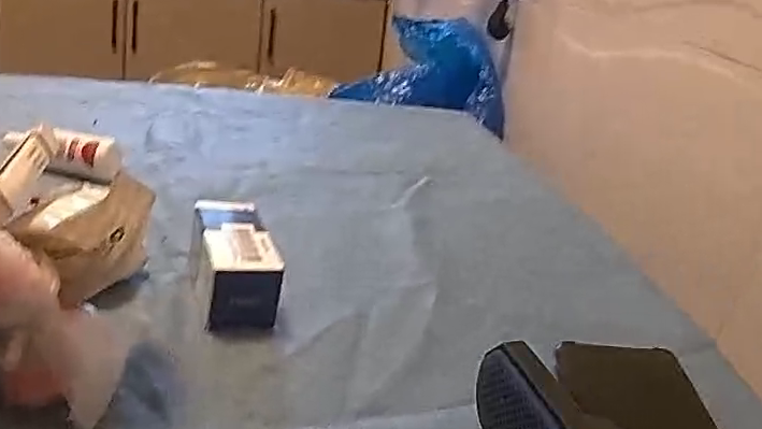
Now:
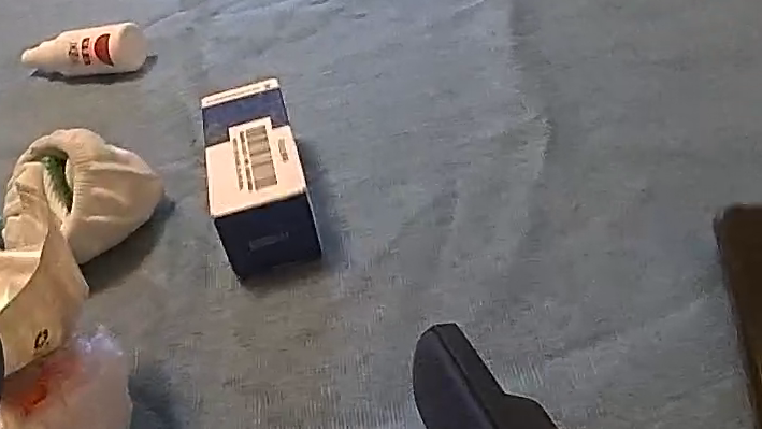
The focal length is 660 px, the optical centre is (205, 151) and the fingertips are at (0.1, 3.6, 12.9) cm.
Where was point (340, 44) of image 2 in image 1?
[280, 208]
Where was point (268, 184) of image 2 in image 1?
[256, 260]
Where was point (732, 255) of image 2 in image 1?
[568, 366]
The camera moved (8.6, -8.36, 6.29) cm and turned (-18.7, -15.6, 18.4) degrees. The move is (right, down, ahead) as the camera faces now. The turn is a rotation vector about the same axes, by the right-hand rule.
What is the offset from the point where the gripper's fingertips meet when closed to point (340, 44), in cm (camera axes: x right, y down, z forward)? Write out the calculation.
Same point in image 1: (280, 208)
Lens distortion: small
Corrected for the turn = (280, 208) rotated by (18.7, 15.6, -18.4) degrees = (456, -74)
Disparity in y = -74 - 44 = -118 px
Pixels from centre = -74 - 151 = -225 px
Depth = (focal length * move down - pixels from centre * move ahead) / disparity = (660 * (-8.36) - (-225) * 6.29) / (-118) = (-5517.6 - (-1415.25)) / (-118) = -4102.35 / (-118) = 34.8 cm
Right of the camera ≈ 7.3 cm
Down from the camera ≈ -5.8 cm
Offset = (right, down, depth) - fingertips = (7.3, -5.8, 34.8) - (0.1, 3.6, 12.9) = (7.2, -9.4, 21.9) cm
Between the fingers? no
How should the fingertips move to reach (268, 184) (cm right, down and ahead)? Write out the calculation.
Same point in image 1: (256, 260)
Lens distortion: small
Corrected for the turn = (256, 260) rotated by (18.7, 15.6, -18.4) degrees = (443, -9)
Disparity in y = -9 - 184 = -193 px
Pixels from centre = -9 - 151 = -160 px
Depth = (focal length * move down - pixels from centre * move ahead) / disparity = (660 * (-8.36) - (-160) * 6.29) / (-193) = (-5517.6 - (-1006.4)) / (-193) = -4511.2 / (-193) = 23.4 cm
Right of the camera = (x - centre x) * depth / focal length = (268 - 205) * 23.4 / 660 = 2.2 cm
Down from the camera = (y - centre y) * depth / focal length = (184 - 151) * 23.4 / 660 = 1.2 cm
Offset = (right, down, depth) - fingertips = (2.2, 1.2, 23.4) - (0.1, 3.6, 12.9) = (2.1, -2.4, 10.5) cm
Between the fingers? no
